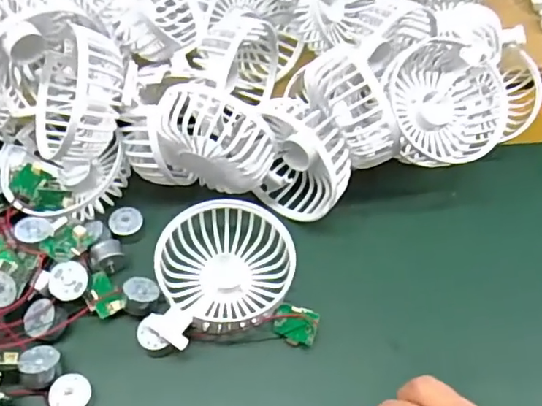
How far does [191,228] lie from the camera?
15.48 inches

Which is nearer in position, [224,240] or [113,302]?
[113,302]

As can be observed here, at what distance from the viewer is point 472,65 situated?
1.346 feet

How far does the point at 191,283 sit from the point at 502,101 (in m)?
0.256

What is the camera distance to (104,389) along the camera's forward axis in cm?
34.1

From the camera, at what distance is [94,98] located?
0.370 meters

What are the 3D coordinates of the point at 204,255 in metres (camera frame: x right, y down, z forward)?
(-0.046, 0.036, 0.387)

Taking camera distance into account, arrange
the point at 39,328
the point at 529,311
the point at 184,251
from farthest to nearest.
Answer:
the point at 529,311 > the point at 184,251 > the point at 39,328

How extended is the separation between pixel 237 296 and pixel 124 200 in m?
0.108

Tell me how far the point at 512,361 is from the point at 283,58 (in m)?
0.297

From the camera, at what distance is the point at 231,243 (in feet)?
1.299

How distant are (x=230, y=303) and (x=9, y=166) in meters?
0.189

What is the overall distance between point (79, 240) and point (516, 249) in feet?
1.087

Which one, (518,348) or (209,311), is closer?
(209,311)

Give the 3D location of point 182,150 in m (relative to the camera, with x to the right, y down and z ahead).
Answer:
(-0.060, -0.036, 0.380)

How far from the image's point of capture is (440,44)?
40.8cm

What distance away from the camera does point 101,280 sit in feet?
1.211

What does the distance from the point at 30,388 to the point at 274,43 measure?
29.0cm

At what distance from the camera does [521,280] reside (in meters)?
0.438

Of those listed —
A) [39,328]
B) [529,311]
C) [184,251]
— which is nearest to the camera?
[39,328]

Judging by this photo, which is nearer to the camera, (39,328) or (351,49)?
(39,328)

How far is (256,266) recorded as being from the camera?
0.386 metres

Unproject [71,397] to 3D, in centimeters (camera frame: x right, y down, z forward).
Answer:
(-11.4, 11.1, 32.0)
